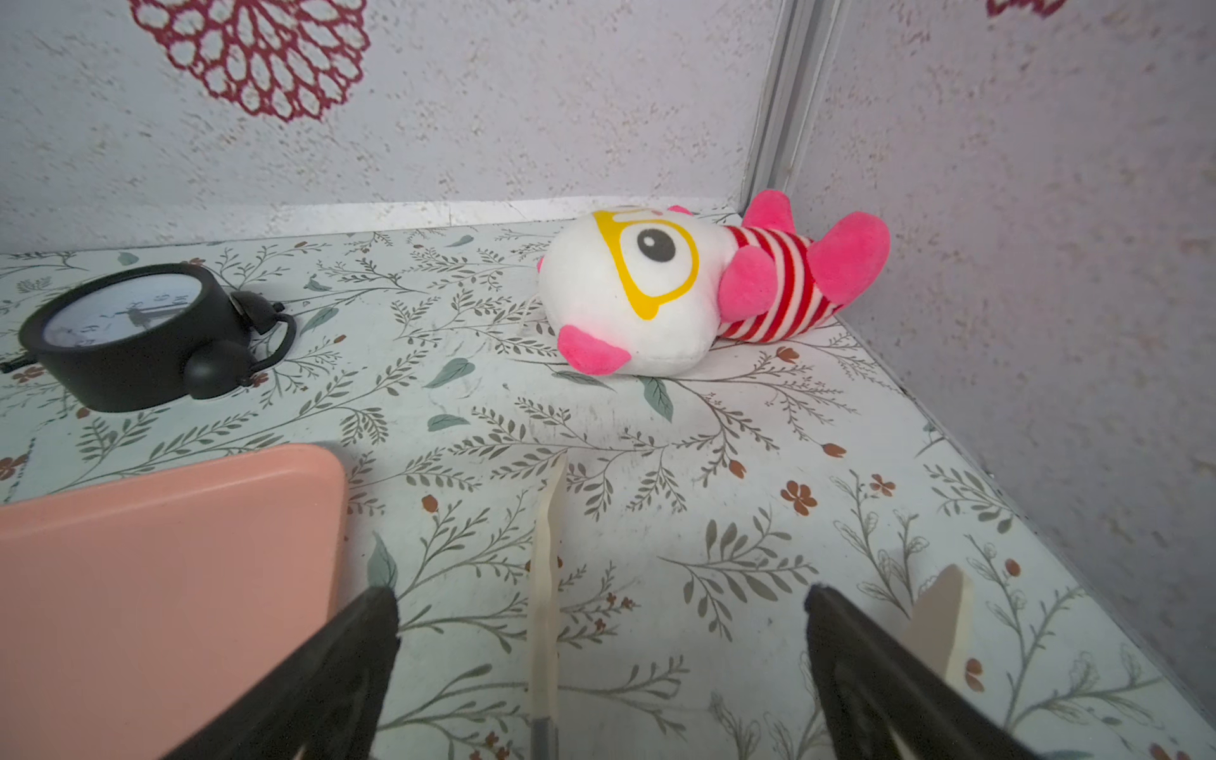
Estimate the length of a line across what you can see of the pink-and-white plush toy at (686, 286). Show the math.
Physical size ≈ 18.6 cm
Edges: (543, 303), (885, 263)
Apparent size = √((885 - 543)² + (303 - 263)²) = 344 px
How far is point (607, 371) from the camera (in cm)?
20.6
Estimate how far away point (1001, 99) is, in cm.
25.4
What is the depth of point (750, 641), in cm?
16.6
